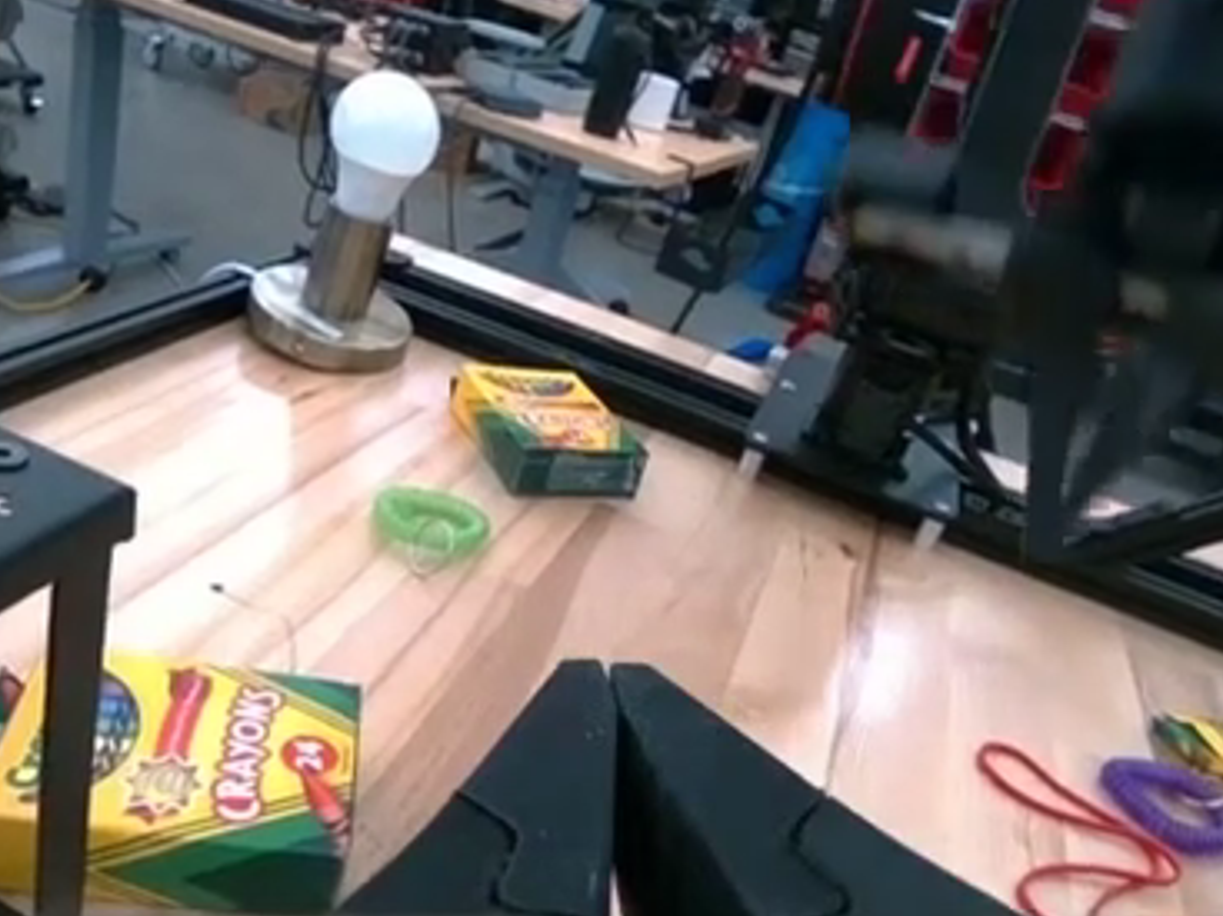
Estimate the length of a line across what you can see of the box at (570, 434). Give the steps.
True size ≈ 9.3 cm
Endpoints: (461, 426), (637, 439)
Size in the image = √((637 - 461)² + (439 - 426)²) = 176 px
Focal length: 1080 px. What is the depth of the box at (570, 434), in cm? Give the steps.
Distance from the camera = focal length · true size / size in the image = 1080 · 9.3 / 176 = 57.1 cm
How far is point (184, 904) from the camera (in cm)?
28.6
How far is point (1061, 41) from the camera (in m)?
0.511
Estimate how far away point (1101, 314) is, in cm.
28.8
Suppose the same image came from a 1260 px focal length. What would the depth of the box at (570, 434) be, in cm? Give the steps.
Distance from the camera = focal length · true size / size in the image = 1260 · 9.3 / 176 = 66.6 cm
